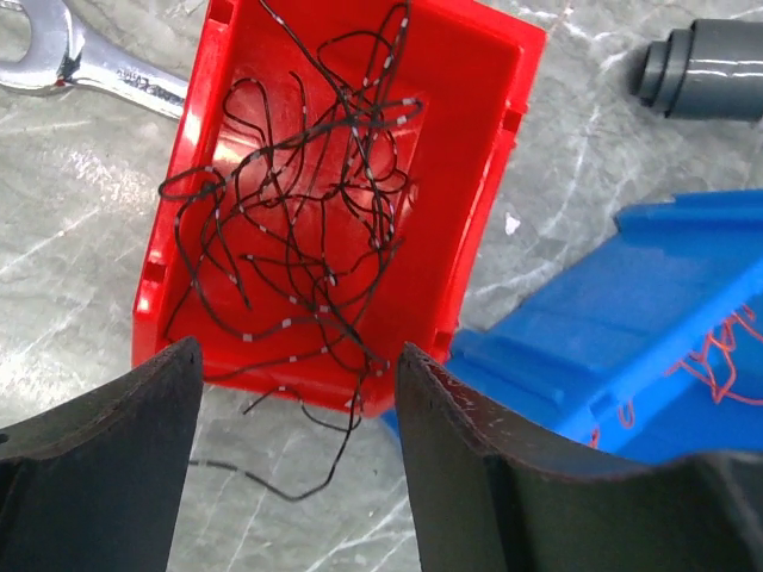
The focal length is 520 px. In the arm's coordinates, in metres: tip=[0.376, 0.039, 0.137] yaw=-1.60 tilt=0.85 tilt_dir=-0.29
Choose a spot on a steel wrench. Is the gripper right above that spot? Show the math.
Steel wrench: pixel (73, 58)
Where the gripper would land: (240, 306)
Offset right in the picture ≈ -0.075 m
Offset up in the picture ≈ 0.113 m
Picture right, in the arm's axes = (cos(yaw), sin(yaw)) = (cos(-1.60), sin(-1.60)) = (-0.029, -1.000)
Picture up, in the arm's axes = (-sin(yaw), cos(yaw)) = (1.000, -0.029)
Move = offset right × picture right + offset up × picture up = -0.075 × (-0.029, -1.000) + 0.113 × (1.000, -0.029) = (0.115, 0.072) m
Target = tip + move = (0.376, 0.039) + (0.115, 0.072) = (0.491, 0.111) m
Length of the move = √(0.115² + 0.072²) = 0.136 m
Lined up (within 0.02 m)? 0.136 ≥ 0.02, so no
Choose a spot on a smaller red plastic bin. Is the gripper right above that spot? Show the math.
Smaller red plastic bin: pixel (473, 48)
Where the gripper would land: (240, 306)
Offset right in the picture ≈ 0.077 m
Offset up in the picture ≈ 0.107 m
Picture right, in the arm's axes = (cos(yaw), sin(yaw)) = (cos(-1.60), sin(-1.60)) = (-0.029, -1.000)
Picture up, in the arm's axes = (-sin(yaw), cos(yaw)) = (1.000, -0.029)
Move = offset right × picture right + offset up × picture up = 0.077 × (-0.029, -1.000) + 0.107 × (1.000, -0.029) = (0.105, -0.080) m
Target = tip + move = (0.376, 0.039) + (0.105, -0.080) = (0.481, -0.041) m
Length of the move = √(0.105² + (-0.080)²) = 0.132 m
Lined up (within 0.02 m)? 0.132 ≥ 0.02, so no
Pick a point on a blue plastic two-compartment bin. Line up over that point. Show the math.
Blue plastic two-compartment bin: pixel (708, 253)
Where the gripper would land: (240, 306)
Offset right in the picture ≈ 0.207 m
Offset up in the picture ≈ 0.031 m
Picture right, in the arm's axes = (cos(yaw), sin(yaw)) = (cos(-1.60), sin(-1.60)) = (-0.029, -1.000)
Picture up, in the arm's axes = (-sin(yaw), cos(yaw)) = (1.000, -0.029)
Move = offset right × picture right + offset up × picture up = 0.207 × (-0.029, -1.000) + 0.031 × (1.000, -0.029) = (0.025, -0.208) m
Target = tip + move = (0.376, 0.039) + (0.025, -0.208) = (0.401, -0.169) m
Length of the move = √(0.025² + (-0.208)²) = 0.209 m
Lined up already (within 0.02 m)? 0.209 ≥ 0.02, so no
